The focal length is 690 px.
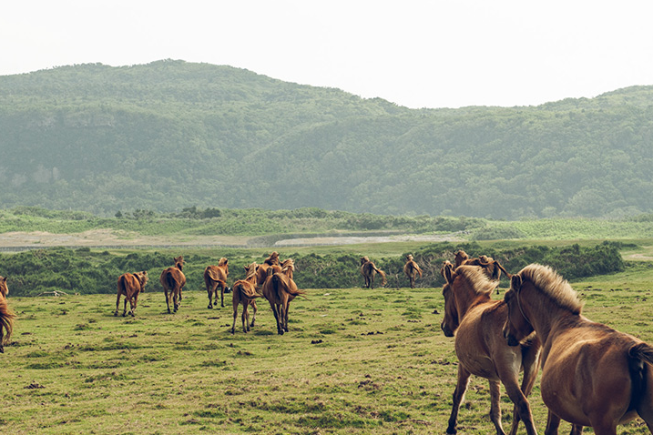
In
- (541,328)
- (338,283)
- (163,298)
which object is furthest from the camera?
(338,283)

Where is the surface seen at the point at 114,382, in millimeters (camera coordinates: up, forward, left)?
(-3571, 14852, 4574)

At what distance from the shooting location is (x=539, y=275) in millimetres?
8445

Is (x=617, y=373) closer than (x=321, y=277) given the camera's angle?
Yes

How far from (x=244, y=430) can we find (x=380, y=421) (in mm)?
2135

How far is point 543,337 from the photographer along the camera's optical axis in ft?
27.1

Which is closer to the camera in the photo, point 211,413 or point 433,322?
point 211,413

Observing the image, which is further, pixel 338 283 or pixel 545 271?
pixel 338 283

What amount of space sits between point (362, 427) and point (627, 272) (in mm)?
32655

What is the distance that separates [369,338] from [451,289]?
9.13 meters

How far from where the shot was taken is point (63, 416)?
12.0 m

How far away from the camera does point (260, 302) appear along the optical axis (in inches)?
1183

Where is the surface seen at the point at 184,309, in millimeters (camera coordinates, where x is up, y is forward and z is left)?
(-3675, 27317, 5625)

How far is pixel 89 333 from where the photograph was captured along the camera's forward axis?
21389mm

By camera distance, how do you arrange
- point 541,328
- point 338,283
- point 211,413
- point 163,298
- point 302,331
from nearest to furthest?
1. point 541,328
2. point 211,413
3. point 302,331
4. point 163,298
5. point 338,283

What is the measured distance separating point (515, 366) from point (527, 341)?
0.35m

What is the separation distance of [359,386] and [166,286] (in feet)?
49.4

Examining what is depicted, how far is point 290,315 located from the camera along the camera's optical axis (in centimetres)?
2513

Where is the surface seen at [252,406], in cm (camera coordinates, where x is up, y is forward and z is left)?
(-332, 1202, 130)

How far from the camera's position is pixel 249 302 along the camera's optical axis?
21641 mm

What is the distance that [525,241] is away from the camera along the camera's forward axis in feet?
221

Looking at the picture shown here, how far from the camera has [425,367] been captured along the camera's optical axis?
47.3ft

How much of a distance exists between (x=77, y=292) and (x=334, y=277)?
15.2 m
